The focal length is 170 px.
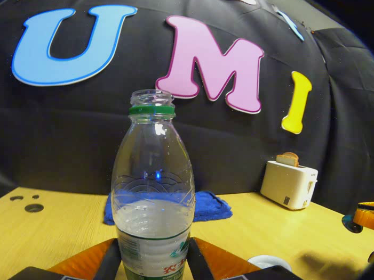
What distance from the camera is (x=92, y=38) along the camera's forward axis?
30.2 cm

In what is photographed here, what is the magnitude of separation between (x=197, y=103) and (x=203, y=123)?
6.6 cm

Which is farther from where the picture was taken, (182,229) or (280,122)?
(280,122)

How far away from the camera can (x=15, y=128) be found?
27.7 cm

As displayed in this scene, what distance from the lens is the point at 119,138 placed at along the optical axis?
0.397 metres

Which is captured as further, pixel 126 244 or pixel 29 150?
pixel 29 150

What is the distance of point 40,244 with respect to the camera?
16.3cm

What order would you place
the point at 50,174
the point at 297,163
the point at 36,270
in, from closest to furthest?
the point at 36,270 < the point at 50,174 < the point at 297,163

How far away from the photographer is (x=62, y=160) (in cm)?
35.5

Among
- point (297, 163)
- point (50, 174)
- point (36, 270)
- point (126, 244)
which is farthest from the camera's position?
point (297, 163)

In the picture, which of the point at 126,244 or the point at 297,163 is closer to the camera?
the point at 126,244

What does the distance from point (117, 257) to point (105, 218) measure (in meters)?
0.245

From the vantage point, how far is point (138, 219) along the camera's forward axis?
8.9cm

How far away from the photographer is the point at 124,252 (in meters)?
0.093

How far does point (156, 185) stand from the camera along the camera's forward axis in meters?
0.093

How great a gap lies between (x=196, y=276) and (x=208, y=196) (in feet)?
1.353

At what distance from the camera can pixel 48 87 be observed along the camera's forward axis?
292 millimetres

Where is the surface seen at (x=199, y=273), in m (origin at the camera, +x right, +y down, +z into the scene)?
(0.014, 0.099, 0.082)

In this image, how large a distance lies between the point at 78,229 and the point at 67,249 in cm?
6.9

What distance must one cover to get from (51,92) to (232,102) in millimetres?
478

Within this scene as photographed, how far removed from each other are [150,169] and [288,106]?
686mm

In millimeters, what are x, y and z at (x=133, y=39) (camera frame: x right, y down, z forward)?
(-112, -294, 347)

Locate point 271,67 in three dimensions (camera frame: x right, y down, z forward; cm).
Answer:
(32.8, -31.4, 52.8)
